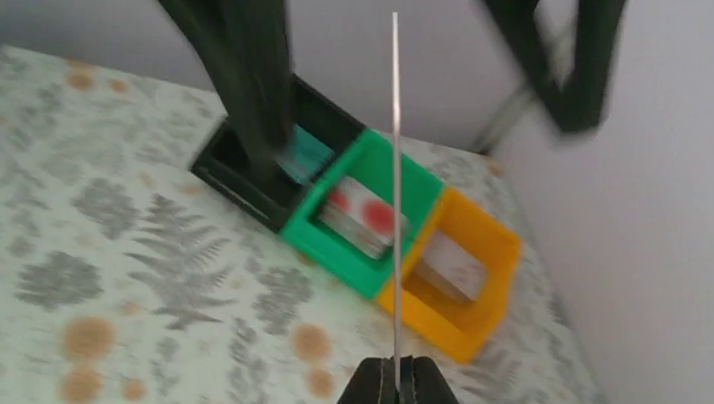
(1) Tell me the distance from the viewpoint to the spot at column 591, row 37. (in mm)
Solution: Around 143 mm.
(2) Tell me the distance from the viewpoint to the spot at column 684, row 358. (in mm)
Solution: Around 568 mm.
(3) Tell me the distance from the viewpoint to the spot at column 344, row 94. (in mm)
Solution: Around 798 mm.
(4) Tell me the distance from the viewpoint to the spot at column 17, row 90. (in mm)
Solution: Around 578 mm.
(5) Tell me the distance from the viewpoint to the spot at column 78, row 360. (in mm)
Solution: Around 437 mm.
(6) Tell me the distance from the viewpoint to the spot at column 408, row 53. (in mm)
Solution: Around 759 mm.
